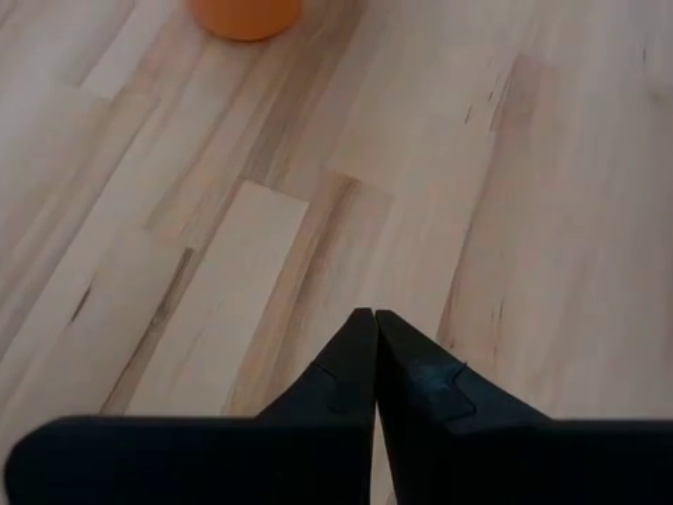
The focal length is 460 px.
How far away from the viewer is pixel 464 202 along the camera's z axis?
277 mm

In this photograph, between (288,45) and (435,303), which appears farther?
(288,45)

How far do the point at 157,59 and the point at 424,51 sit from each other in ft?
0.58

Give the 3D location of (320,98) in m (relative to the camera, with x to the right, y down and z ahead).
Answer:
(-0.010, -0.099, 0.293)

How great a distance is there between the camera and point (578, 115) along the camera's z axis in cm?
30.3

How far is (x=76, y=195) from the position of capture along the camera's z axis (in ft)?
0.85

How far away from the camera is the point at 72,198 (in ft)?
0.85

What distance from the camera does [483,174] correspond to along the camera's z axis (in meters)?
0.28

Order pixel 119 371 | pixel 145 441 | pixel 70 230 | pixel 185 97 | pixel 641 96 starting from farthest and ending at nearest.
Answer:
pixel 641 96 → pixel 185 97 → pixel 70 230 → pixel 119 371 → pixel 145 441

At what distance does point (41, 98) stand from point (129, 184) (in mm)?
83

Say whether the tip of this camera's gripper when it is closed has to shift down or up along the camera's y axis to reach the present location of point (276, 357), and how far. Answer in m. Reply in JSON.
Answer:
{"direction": "down", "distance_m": 0.035}

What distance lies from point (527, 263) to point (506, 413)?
22.5cm

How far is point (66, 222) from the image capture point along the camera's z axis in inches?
10.03

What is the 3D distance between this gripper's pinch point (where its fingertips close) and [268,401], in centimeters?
14.3

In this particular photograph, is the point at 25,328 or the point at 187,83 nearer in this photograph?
the point at 25,328

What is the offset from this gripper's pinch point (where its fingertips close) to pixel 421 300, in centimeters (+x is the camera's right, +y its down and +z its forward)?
(3.7, 0.7, 14.6)

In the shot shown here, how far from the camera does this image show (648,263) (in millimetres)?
273

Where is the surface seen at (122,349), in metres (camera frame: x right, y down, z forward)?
(-0.111, 0.051, 0.235)

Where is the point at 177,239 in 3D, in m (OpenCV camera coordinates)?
(-0.090, -0.007, 0.256)

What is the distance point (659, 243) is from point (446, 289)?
0.466 feet

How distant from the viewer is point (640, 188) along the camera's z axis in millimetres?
289

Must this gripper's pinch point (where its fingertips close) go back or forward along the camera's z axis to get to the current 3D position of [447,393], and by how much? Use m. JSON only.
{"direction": "back", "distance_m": 0.043}

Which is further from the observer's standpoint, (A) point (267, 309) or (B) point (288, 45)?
(B) point (288, 45)

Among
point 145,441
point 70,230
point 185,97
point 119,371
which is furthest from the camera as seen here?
point 185,97

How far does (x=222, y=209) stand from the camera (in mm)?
264

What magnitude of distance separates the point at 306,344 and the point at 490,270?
4.51 inches

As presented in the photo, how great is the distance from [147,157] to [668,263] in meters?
0.32
